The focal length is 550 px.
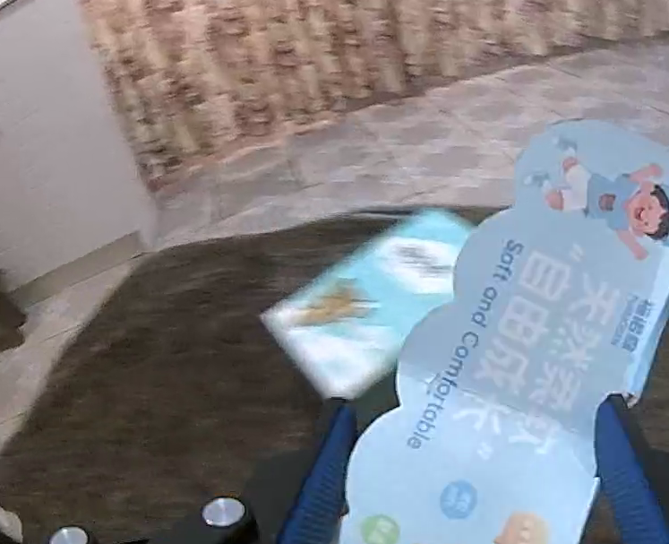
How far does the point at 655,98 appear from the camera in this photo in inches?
65.66

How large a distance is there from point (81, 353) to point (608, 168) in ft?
1.164

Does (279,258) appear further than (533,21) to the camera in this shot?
No

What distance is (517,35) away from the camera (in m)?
2.203

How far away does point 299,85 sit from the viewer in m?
2.164

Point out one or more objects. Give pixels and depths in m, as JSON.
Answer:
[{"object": "blue card", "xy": [524, 390], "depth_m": 0.110}]

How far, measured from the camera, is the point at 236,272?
0.379 meters

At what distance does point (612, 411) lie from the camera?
95 mm

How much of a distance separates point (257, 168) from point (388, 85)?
0.670 metres

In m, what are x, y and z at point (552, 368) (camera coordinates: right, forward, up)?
(0.046, 0.109, -0.021)

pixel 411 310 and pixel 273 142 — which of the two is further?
pixel 273 142

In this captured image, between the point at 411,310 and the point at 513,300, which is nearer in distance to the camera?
the point at 513,300

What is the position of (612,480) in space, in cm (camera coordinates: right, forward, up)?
(5.0, 8.9, -4.0)

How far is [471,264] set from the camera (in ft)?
0.395

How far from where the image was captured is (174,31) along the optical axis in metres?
1.960

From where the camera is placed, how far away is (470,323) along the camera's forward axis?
0.384ft

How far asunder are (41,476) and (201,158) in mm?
2069

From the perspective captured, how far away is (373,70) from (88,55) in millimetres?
1155
